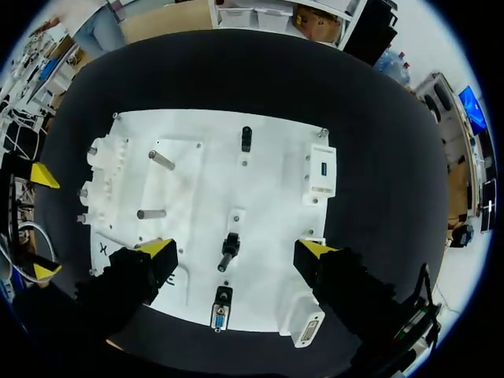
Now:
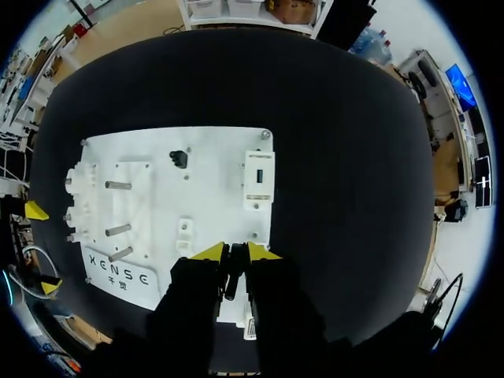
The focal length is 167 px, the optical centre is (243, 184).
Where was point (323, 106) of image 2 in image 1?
[366, 116]
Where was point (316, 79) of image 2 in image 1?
[360, 91]
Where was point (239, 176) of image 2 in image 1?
[300, 168]
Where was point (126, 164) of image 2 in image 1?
[171, 141]
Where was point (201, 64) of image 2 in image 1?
[257, 59]
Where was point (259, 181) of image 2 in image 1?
[323, 174]
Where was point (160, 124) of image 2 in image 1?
[214, 107]
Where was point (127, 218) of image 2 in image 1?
[162, 202]
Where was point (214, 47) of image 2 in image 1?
[267, 47]
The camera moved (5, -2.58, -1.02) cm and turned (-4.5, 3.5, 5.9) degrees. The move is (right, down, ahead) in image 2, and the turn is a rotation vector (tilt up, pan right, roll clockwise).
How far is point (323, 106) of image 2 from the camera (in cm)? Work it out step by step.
In image 1: (366, 116)
Lens distortion: too large to triangulate
Depth: about 19.3 cm
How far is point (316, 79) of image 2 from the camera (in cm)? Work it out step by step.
In image 1: (360, 91)
Lens distortion: too large to triangulate
Depth: about 19.6 cm
